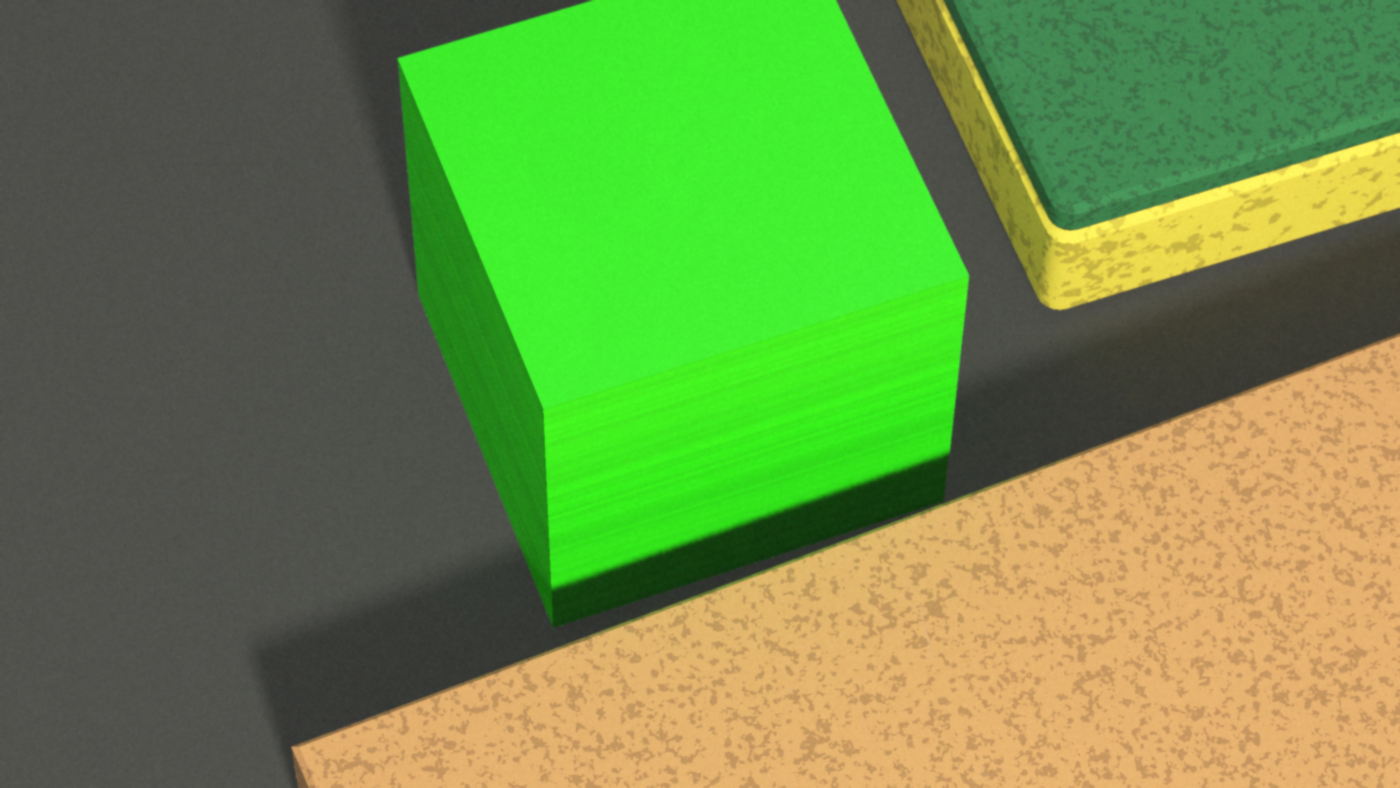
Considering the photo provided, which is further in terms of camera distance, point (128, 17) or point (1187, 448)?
point (128, 17)

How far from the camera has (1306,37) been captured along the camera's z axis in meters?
0.595

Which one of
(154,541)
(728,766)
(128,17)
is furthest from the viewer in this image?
(128,17)

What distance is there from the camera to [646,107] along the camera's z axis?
1.812 feet

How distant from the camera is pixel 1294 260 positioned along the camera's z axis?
608mm

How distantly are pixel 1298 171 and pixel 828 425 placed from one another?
0.266ft

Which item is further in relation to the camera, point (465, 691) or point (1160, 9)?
point (1160, 9)

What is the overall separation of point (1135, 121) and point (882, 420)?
5.9cm

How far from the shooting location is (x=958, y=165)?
615mm

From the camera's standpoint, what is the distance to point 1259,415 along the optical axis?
0.567 metres

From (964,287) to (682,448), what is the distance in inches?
1.62

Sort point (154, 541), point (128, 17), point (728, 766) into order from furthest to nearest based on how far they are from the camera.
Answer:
point (128, 17) > point (154, 541) > point (728, 766)

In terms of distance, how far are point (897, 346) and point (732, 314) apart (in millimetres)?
24

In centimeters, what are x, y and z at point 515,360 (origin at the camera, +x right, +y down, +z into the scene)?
(-2.3, -0.4, 53.8)

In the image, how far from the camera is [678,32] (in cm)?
55.8

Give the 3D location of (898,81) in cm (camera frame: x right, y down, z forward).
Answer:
(2.8, -4.5, 62.3)

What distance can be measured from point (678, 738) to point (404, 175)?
110mm

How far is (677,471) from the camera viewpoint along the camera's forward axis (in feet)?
1.816

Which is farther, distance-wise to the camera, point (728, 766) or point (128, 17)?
point (128, 17)

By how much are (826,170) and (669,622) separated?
0.060 m

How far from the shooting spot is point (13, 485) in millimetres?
587

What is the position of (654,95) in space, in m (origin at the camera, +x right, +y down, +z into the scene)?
(-0.006, -0.038, 0.553)

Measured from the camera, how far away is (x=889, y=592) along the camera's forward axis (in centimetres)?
55.3
